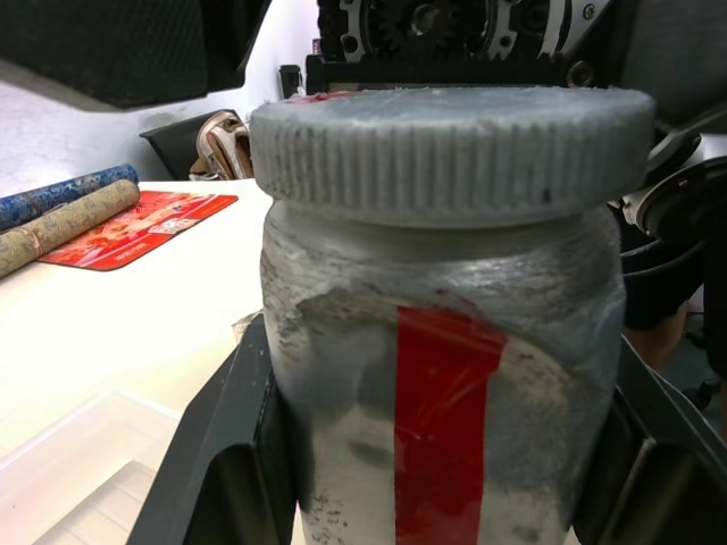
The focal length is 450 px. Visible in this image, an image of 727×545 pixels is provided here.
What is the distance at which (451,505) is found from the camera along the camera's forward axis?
0.200 ft

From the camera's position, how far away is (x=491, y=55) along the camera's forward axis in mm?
103

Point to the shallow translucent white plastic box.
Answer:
(80, 470)

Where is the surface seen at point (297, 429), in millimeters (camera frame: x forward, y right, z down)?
(65, -10, 23)

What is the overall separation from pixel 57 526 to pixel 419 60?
27.2 centimetres

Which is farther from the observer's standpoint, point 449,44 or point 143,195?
point 143,195

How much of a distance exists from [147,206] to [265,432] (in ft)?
2.467

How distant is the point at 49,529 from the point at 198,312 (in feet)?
0.696

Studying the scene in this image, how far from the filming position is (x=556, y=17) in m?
0.097

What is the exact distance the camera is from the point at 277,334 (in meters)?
0.061

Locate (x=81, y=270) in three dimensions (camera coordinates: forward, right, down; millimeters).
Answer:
(516, -334, -1)

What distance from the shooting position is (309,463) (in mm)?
66

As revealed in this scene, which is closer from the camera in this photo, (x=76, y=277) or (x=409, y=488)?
(x=409, y=488)

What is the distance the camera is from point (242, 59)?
0.264ft

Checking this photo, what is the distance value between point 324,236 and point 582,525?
5.9cm

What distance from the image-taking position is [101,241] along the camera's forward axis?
598 millimetres

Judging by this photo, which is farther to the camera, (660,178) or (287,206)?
(660,178)

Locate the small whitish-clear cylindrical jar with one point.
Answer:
(437, 397)

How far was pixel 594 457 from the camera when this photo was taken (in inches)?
2.49
